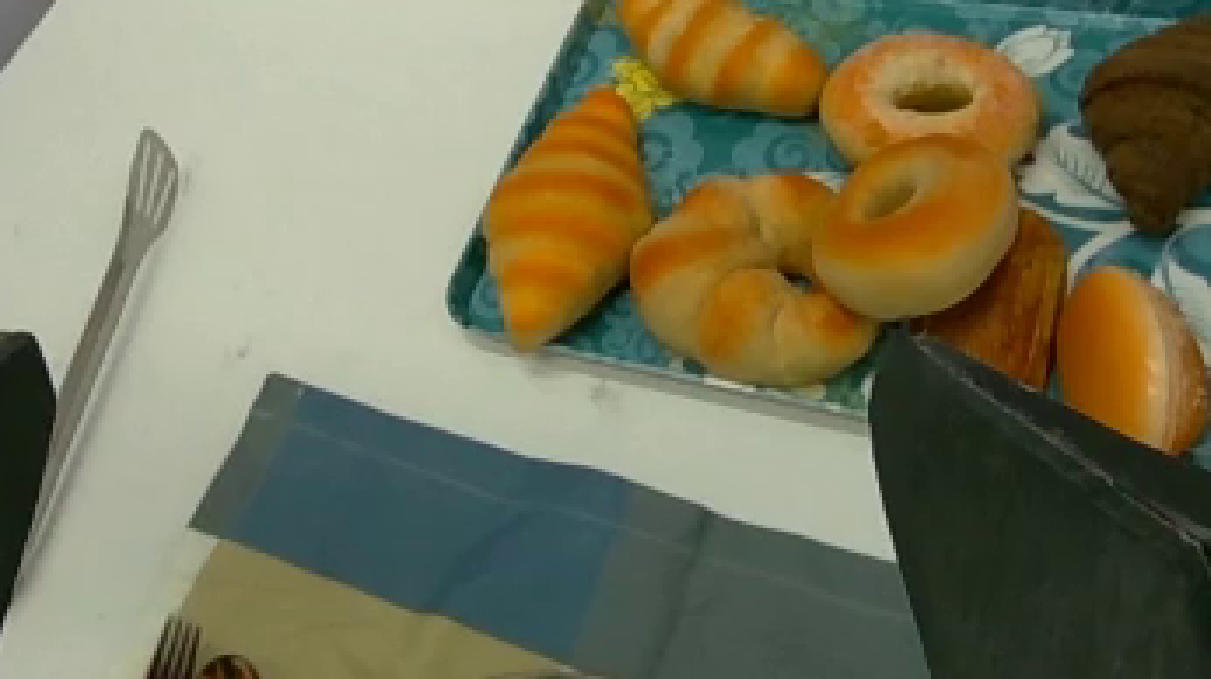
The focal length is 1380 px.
If the image is read out row by row starting from the top, is the smooth round bun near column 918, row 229 reached before the dark brown pastry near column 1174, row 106?
[A] yes
[B] no
Answer:
B
Moving a pointer leftward across the image, is the dark brown pastry reached after the smooth round bun?
[A] yes
[B] no
Answer:
B
If the arm slides the dark brown pastry to the left in the image, does that move it away from or toward the smooth round bun?
[A] away from
[B] toward
Answer:
B
